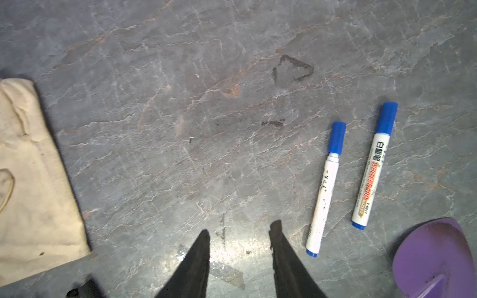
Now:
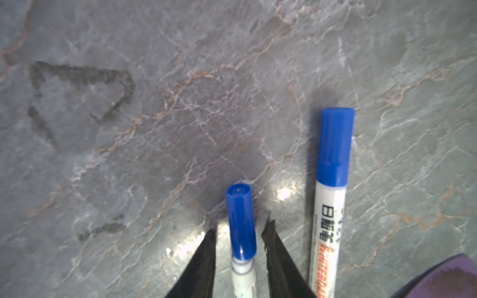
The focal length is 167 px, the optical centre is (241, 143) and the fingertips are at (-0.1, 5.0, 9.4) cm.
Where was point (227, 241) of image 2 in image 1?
[325, 150]
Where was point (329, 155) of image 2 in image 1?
[385, 119]
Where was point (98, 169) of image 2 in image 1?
[285, 96]
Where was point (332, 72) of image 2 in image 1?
[389, 91]
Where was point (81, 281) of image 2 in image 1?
[250, 145]
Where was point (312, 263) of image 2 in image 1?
[365, 176]
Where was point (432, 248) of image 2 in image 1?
[432, 205]
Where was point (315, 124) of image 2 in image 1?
[378, 110]
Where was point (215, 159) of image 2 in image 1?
[332, 109]
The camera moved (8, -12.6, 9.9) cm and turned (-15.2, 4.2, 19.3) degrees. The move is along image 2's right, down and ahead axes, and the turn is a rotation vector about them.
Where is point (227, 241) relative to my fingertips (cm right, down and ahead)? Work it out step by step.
Match in image 1: (325, 150)
Lens distortion: small
Corrected for the turn = (325, 150) rotated by (15.2, -4.2, -19.3) degrees = (304, 79)
Disparity in y = 79 - 241 = -162 px
Pixels from centre = 79 - 143 = -64 px
Depth = (focal length · move down - pixels from centre · move ahead) / disparity = (167 · (-12.6) - (-64) · 9.9) / (-162) = (-2104.2 - (-633.6)) / (-162) = -1470.6 / (-162) = 9.1 cm
Right of the camera ≈ -0.8 cm
Down from the camera ≈ 5.0 cm
Offset = (right, down, depth) - fingertips = (-0.8, 5.0, 9.1) - (-0.1, 5.0, 9.4) = (-0.7, 0.0, -0.3) cm
Between the fingers? yes
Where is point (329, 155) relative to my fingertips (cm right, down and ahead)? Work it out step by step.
Match in image 1: (385, 119)
Lens distortion: small
Corrected for the turn = (385, 119) rotated by (15.2, -4.2, -19.3) degrees = (356, 26)
Disparity in y = 26 - 155 = -129 px
Pixels from centre = 26 - 143 = -117 px
Depth = (focal length · move down - pixels from centre · move ahead) / disparity = (167 · (-12.6) - (-117) · 9.9) / (-129) = (-2104.2 - (-1158.3)) / (-129) = -945.9 / (-129) = 7.3 cm
Right of the camera = (x - centre x) · depth / focal length = (329 - 241) · 7.3 / 167 = 3.8 cm
Down from the camera = (y - centre y) · depth / focal length = (155 - 143) · 7.3 / 167 = 0.5 cm
Offset = (right, down, depth) - fingertips = (3.8, 0.5, 7.3) - (-0.1, 5.0, 9.4) = (3.9, -4.5, -2.1) cm
Between the fingers? no
